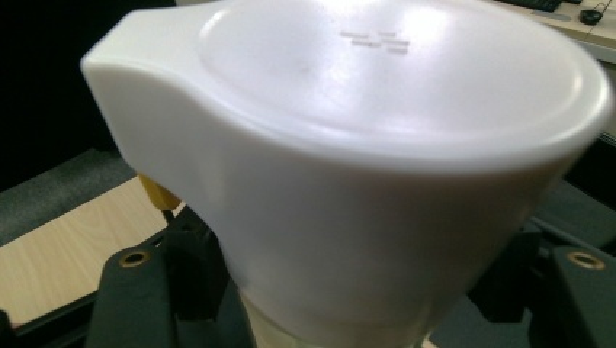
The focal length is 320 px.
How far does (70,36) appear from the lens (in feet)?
3.476

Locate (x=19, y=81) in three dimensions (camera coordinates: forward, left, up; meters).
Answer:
(1.036, 0.950, 0.303)

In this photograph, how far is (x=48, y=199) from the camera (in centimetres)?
123.7

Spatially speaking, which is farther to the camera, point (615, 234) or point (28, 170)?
point (28, 170)

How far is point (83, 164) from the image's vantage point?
4.495 ft

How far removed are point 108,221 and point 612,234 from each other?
1.101 metres

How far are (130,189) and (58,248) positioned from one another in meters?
0.149

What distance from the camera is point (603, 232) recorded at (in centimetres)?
76.0

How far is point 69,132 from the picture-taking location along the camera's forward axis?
4.035ft

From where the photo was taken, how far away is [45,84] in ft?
3.568

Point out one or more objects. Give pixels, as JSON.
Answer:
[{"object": "white lid", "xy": [378, 109]}]

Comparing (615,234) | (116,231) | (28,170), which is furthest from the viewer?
(28,170)

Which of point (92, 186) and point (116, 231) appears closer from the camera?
point (116, 231)

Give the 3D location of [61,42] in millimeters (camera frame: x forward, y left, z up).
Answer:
(1052, 825, 440)

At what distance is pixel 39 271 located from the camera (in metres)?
0.476

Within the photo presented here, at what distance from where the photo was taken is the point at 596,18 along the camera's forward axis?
1103 millimetres

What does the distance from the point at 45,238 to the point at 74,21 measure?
878mm

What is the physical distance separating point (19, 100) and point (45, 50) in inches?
7.76
